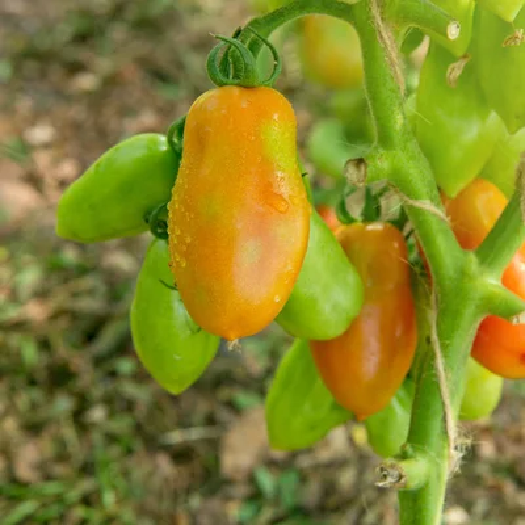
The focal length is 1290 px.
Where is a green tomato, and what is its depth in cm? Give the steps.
Location: (167, 326)
Edges: (148, 247), (185, 389)
Apparent span = √((185 - 148)² + (389 - 247)²) = 147 px
Real span ≈ 5.7 cm
Depth = focal length × real span / apparent span = 1290 × 5.7 / 147 = 50.0 cm
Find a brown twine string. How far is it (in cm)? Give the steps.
Location: (444, 387)
Edges: (432, 286), (456, 470)
Apparent span = √((456 - 432)² + (470 - 286)²) = 186 px
Real span ≈ 6.6 cm
Depth = focal length × real span / apparent span = 1290 × 6.6 / 186 = 45.8 cm
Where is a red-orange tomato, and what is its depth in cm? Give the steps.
Location: (239, 210)
Edges: (231, 339), (244, 89)
Apparent span = √((244 - 231)² + (339 - 89)²) = 250 px
Real span ≈ 8.0 cm
Depth = focal length × real span / apparent span = 1290 × 8.0 / 250 = 41.3 cm
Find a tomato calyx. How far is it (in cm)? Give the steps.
Location: (240, 63)
Edges: (208, 61), (281, 66)
Apparent span = √((281 - 208)² + (66 - 61)²) = 73 px
Real span ≈ 2.4 cm
Depth = focal length × real span / apparent span = 1290 × 2.4 / 73 = 42.4 cm
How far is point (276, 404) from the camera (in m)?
0.558
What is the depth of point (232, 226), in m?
0.411
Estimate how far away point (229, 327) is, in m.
0.416
